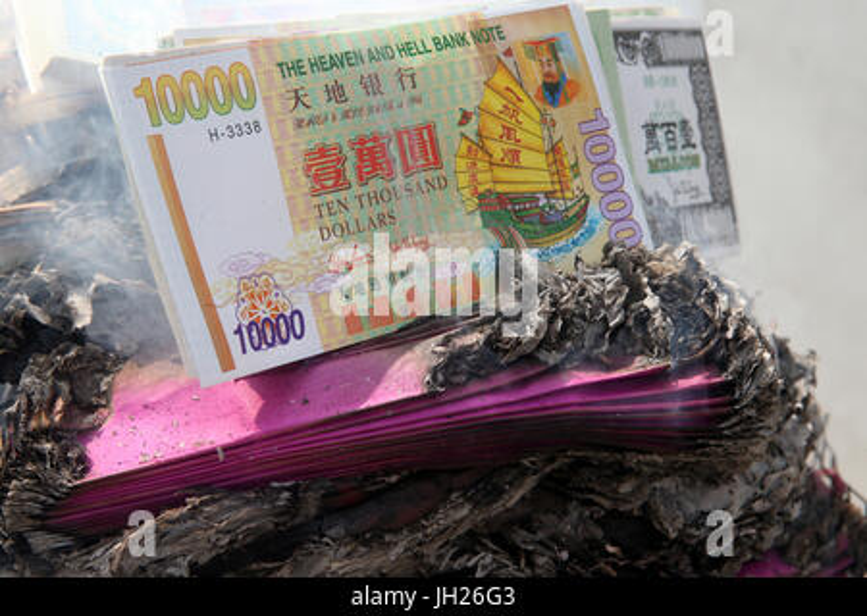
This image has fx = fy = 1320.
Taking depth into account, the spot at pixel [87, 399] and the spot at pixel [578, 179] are 5 in apart.
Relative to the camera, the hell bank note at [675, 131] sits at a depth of 16 in.
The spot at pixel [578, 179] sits 14 in from the camera.
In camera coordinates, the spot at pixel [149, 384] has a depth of 13 in.
